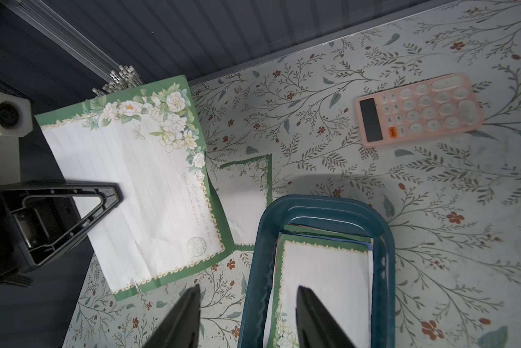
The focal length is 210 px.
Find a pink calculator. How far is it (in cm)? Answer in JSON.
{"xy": [430, 108], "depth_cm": 29.5}
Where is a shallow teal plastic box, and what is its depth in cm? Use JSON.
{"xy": [346, 216], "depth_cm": 28.9}
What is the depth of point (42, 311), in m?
0.51
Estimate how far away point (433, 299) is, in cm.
24.4
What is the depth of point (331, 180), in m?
0.34
